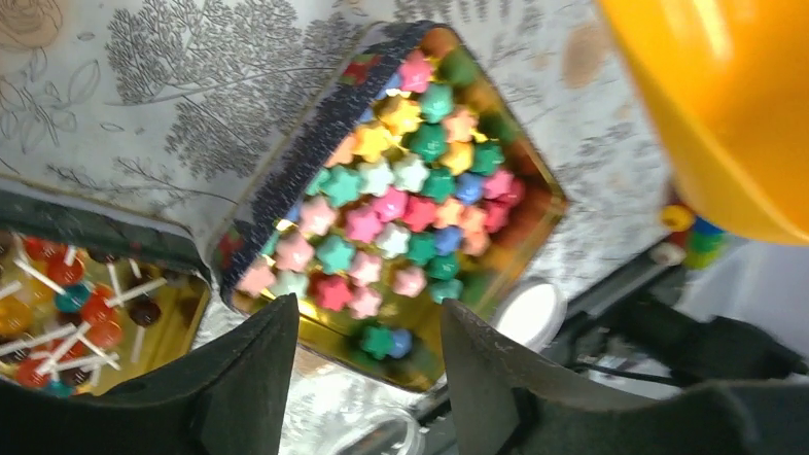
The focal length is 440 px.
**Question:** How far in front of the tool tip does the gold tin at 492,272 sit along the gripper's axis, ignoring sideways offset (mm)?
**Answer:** 116

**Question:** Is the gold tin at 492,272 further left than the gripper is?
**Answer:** no

